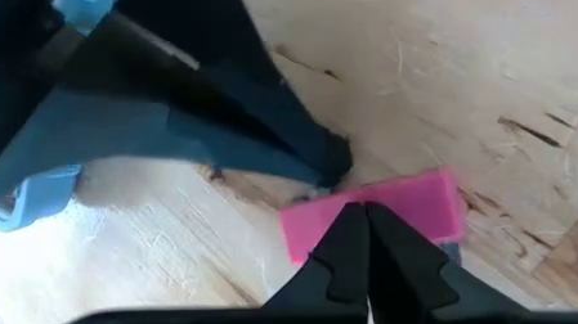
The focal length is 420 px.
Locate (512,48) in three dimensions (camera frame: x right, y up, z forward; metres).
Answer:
(0.055, 0.028, 0.097)

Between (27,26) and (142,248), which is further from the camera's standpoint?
(142,248)

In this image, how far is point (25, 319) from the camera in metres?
0.209

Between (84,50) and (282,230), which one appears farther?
(282,230)

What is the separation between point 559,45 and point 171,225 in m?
0.134

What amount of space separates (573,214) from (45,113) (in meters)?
0.116

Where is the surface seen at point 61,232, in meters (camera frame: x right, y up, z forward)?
(-0.097, -0.030, 0.190)

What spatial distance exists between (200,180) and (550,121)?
0.109 metres

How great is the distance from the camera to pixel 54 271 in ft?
0.638

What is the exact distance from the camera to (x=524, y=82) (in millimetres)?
96

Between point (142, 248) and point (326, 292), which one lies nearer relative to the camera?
point (326, 292)

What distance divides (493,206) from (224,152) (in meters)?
0.069

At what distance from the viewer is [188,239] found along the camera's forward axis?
6.03 inches

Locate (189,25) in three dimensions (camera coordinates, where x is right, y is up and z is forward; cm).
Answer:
(-1.9, 2.7, 8.4)

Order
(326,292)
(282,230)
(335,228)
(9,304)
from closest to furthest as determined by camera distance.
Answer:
(326,292)
(335,228)
(282,230)
(9,304)

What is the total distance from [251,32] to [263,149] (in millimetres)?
31

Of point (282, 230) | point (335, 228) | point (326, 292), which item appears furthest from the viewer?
point (282, 230)

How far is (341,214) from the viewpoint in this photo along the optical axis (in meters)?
0.092

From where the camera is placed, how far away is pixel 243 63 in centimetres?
8.9

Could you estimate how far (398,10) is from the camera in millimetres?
111

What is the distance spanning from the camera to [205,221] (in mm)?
148

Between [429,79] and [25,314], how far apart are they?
0.688 feet

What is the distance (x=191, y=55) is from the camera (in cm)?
8.7
